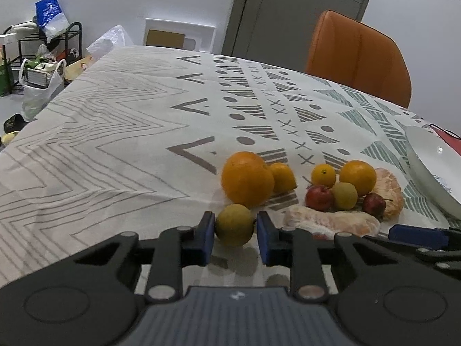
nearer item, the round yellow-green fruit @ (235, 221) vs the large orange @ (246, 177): The round yellow-green fruit.
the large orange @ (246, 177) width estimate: 36mm.
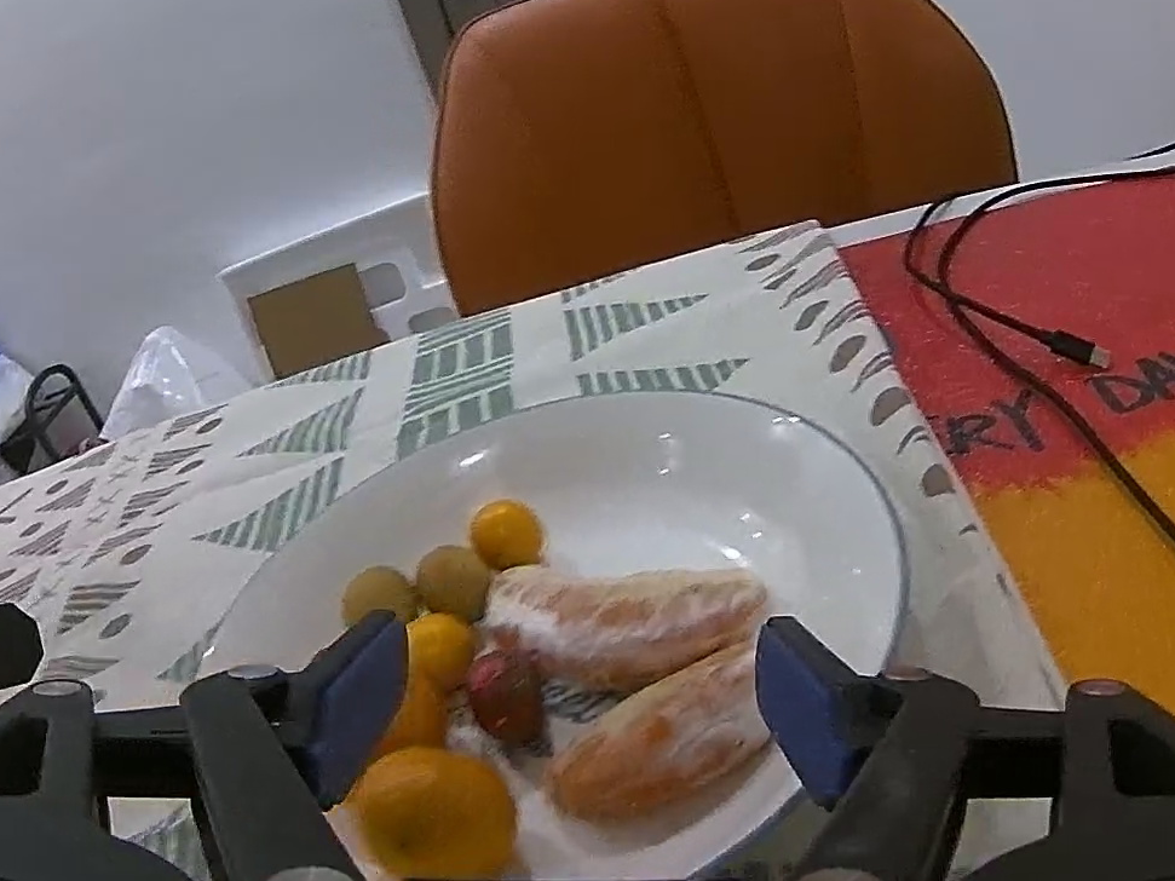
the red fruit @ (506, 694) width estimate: 19mm.
